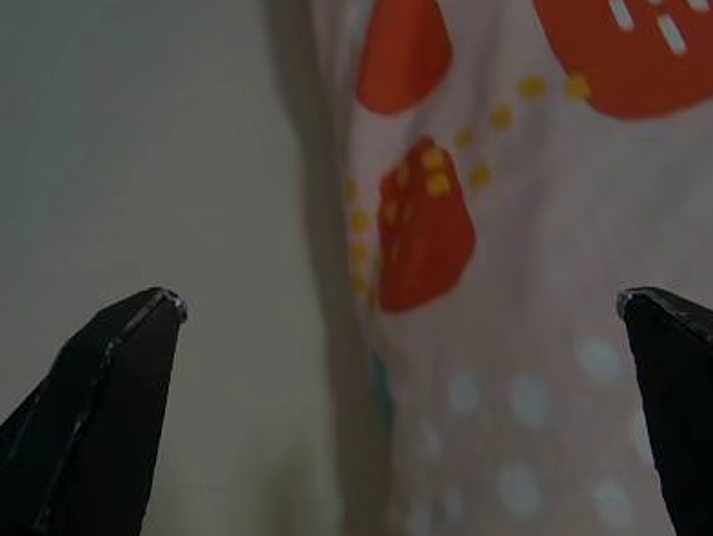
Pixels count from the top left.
Input: Say how far the surface at (x=445, y=382) is from the pillow at (x=635, y=164). Roughly is fine. Tell me briefly.
Output: Somewhere around 9 cm.
Input: What's the camera's distance to the surface at (x=445, y=378)? Roughly is fine. Answer in a sentence.
Output: The camera is 24 cm from the surface at (x=445, y=378).
Input: Which one is deeper in the image, the pillow at (x=635, y=164) or the surface at (x=231, y=59)? Answer in a sentence.
Output: That would be the surface at (x=231, y=59).
Input: How far do you reckon the surface at (x=692, y=171) is from the surface at (x=22, y=427)? Roughly is fine. Answer in a sentence.
Output: It comes to 21 cm.
Input: What depth does the camera see the surface at (x=692, y=171) at? Roughly is fine. Tell me briefly.
Output: Roughly 23 cm.
